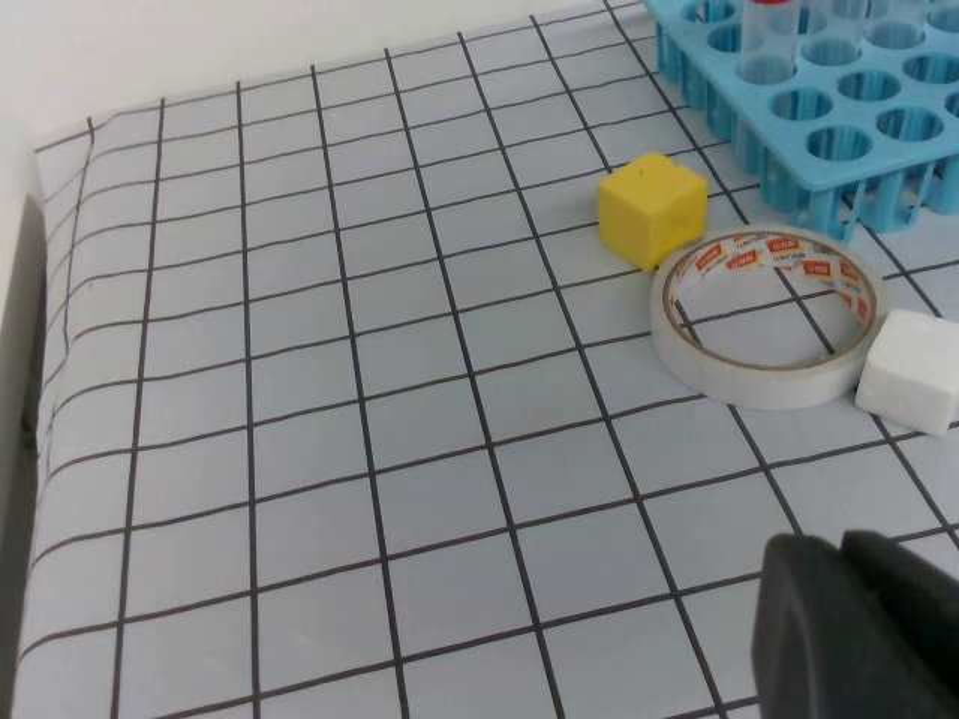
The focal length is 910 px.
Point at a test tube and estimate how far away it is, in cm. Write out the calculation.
Location: (776, 63)
Edges: (742, 40), (796, 42)
Size in the image = √((796 − 742)² + (42 − 40)²) = 54 px
Actual size ≈ 2.5 cm
Distance from the camera = focal length × actual size ÷ size in the image = 910 × 2.5 ÷ 54 = 42.1 cm
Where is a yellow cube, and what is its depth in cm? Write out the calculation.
Location: (651, 202)
Edges: (604, 243), (696, 173)
Size in the image = √((696 − 604)² + (243 − 173)²) = 116 px
Actual size ≈ 5.5 cm
Distance from the camera = focal length × actual size ÷ size in the image = 910 × 5.5 ÷ 116 = 43.1 cm
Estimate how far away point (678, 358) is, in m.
0.389
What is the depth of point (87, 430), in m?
0.417
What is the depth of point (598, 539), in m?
0.344
